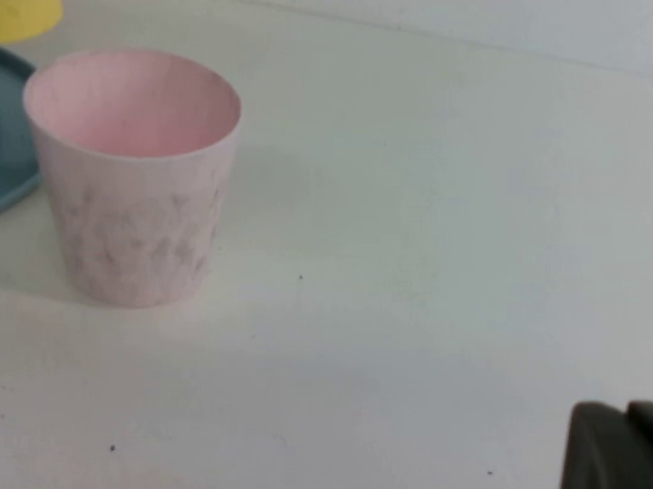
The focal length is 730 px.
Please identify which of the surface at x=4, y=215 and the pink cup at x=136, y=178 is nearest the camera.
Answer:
The pink cup at x=136, y=178
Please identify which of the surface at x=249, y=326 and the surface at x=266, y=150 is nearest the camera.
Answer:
The surface at x=249, y=326
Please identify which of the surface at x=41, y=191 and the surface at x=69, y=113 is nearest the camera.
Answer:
The surface at x=69, y=113
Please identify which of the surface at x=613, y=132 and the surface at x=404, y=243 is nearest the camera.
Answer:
The surface at x=404, y=243
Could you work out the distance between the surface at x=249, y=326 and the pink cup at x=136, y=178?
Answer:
3.7 inches
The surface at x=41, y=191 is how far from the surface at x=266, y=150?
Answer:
5.0 inches
